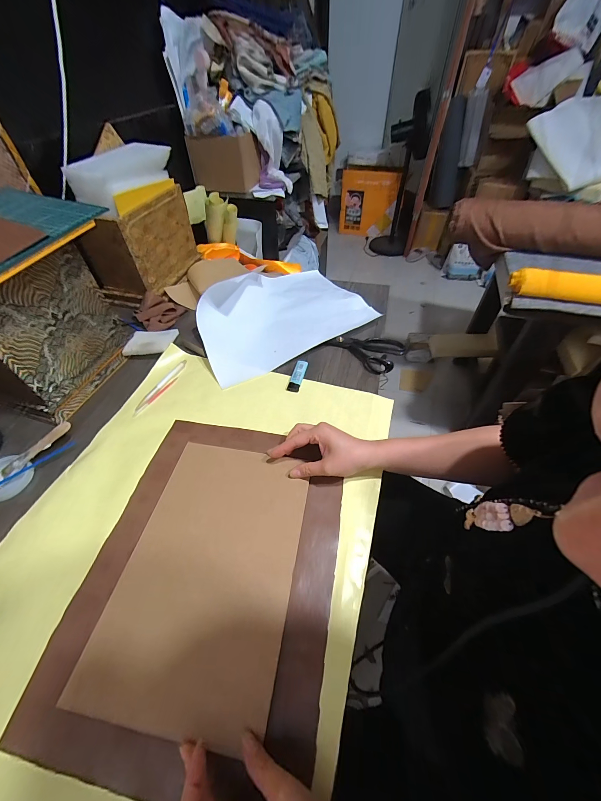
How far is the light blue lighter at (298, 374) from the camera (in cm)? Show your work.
Edge pixels: (303, 360), (291, 392)
True size ≈ 6.5 cm
Apparent size = √((303 - 291)² + (392 - 360)²) = 34 px
Focal length ≈ 300 px
Depth = focal length · true size / apparent size = 300 · 6.5 / 34 = 57.4 cm
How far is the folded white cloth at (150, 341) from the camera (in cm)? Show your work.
Edge pixels: (122, 355), (178, 330)
True size ≈ 12.9 cm
Apparent size = √((178 - 122)² + (355 - 330)²) = 61 px
Depth = focal length · true size / apparent size = 300 · 12.9 / 61 = 63.4 cm
